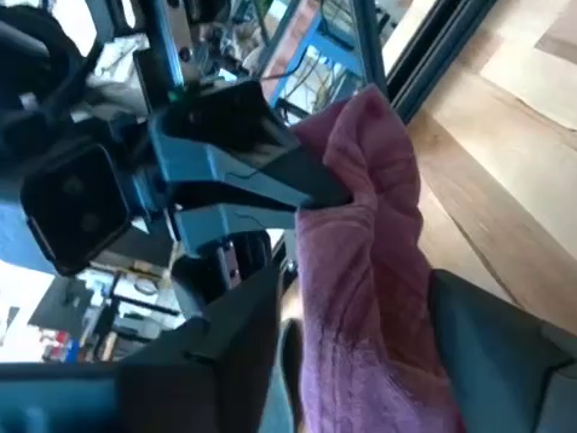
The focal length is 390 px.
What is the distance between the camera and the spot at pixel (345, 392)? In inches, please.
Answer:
4 in
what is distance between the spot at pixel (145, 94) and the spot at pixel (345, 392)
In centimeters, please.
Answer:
14 cm
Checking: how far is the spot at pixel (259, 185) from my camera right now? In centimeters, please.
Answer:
15 cm
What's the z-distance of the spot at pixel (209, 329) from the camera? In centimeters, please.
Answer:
7 cm
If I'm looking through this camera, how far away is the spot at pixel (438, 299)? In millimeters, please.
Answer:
94 mm
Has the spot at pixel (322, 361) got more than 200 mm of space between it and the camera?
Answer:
no
